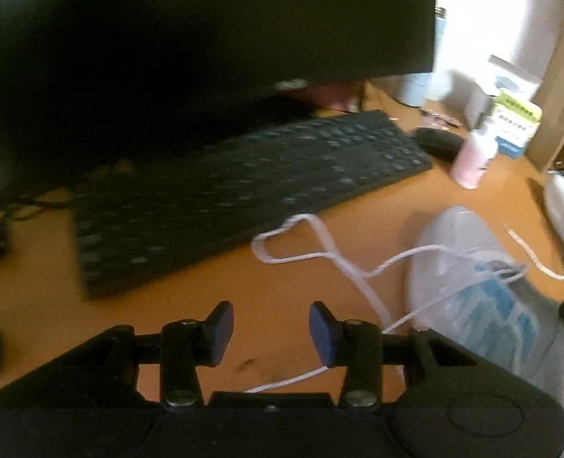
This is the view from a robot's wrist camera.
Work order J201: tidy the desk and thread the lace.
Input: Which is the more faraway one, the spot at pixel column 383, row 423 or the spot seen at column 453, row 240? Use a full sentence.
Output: Out of the spot at pixel column 383, row 423 and the spot seen at column 453, row 240, the one further from the camera is the spot seen at column 453, row 240.
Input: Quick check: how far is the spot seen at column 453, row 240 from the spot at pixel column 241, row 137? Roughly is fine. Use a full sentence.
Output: distance from the spot seen at column 453, row 240 to the spot at pixel column 241, row 137 is roughly 25 centimeters
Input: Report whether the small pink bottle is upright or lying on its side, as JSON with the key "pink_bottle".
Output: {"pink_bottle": "upright"}
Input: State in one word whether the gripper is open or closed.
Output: Open
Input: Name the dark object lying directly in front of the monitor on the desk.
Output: A black keyboard
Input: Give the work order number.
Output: J201
